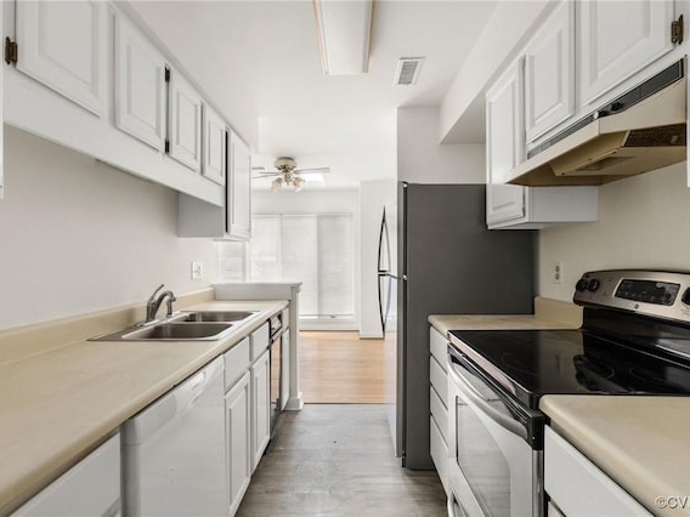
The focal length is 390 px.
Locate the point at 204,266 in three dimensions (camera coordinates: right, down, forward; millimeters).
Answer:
(-1125, 63, 3116)

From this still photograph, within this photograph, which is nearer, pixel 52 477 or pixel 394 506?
pixel 52 477

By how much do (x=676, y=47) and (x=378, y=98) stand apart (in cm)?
226

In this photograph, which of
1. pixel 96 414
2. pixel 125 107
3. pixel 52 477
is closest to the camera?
pixel 52 477

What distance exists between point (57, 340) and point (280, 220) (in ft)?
18.1

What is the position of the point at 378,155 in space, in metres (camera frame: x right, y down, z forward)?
(0.41, -1.25, 4.75)

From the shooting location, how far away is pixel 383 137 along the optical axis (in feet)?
13.3

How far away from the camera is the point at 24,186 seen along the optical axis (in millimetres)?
1329

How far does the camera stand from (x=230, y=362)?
170 cm

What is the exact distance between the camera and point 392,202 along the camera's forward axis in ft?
9.09

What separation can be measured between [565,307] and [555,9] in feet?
4.36

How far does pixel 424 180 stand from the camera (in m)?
3.23

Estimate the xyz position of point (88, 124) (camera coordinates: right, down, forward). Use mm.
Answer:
(-791, -413, 1194)

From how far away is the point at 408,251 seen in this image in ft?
7.86

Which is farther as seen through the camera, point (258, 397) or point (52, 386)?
point (258, 397)

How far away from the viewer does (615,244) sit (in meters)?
1.64

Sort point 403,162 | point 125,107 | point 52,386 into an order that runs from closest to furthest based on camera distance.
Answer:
1. point 52,386
2. point 125,107
3. point 403,162

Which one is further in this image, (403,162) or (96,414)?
(403,162)

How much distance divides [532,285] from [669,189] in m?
1.06

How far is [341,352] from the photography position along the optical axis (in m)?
5.35

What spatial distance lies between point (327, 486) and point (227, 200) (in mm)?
1860

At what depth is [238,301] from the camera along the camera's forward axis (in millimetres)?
3176

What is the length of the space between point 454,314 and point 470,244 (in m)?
0.44
